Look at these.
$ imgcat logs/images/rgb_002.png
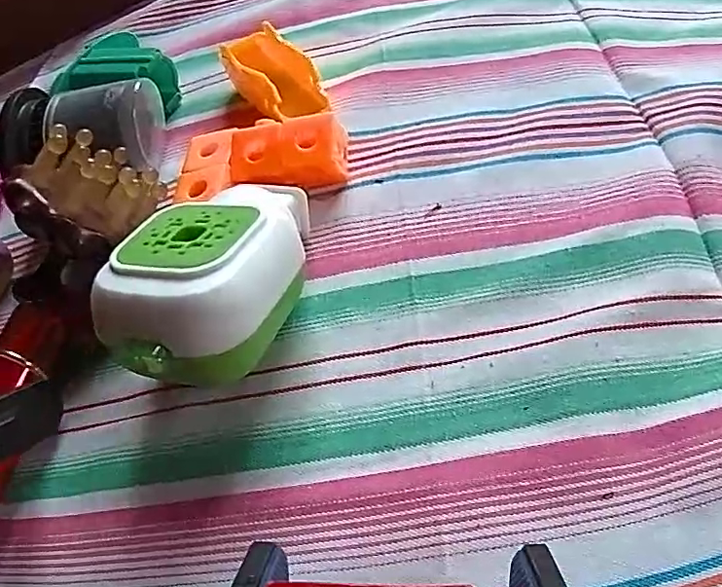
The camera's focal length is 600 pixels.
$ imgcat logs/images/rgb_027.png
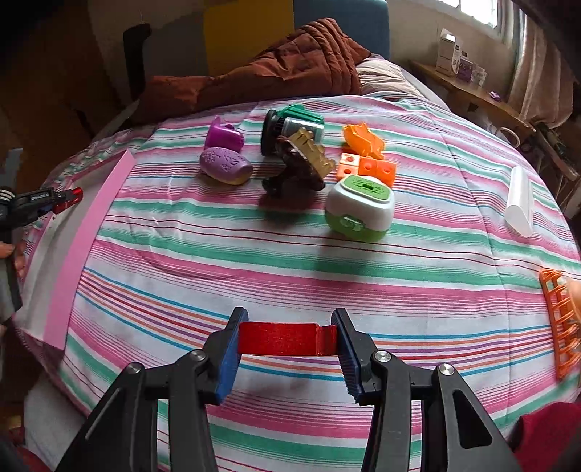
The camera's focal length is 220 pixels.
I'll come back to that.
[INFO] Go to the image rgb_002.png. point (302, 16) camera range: 12 inches
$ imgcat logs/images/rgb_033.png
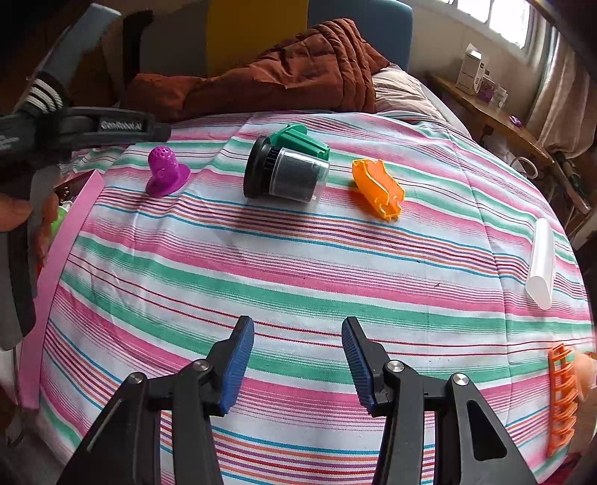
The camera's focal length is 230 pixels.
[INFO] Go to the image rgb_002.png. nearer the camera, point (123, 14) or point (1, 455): point (1, 455)
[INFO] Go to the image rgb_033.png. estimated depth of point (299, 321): 6 inches
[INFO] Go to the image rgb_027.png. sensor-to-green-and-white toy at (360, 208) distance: 5 inches
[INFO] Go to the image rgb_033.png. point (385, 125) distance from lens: 11 inches
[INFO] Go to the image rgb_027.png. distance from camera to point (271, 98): 14 inches
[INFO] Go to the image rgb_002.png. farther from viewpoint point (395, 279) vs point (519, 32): point (519, 32)
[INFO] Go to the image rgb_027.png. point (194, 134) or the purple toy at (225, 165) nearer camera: the purple toy at (225, 165)
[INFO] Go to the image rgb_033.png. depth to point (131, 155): 10 inches
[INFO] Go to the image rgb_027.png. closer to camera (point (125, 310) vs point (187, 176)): point (125, 310)
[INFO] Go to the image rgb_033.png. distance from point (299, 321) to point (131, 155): 13 inches
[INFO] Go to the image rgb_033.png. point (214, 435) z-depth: 4 inches
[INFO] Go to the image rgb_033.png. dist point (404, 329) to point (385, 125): 12 inches
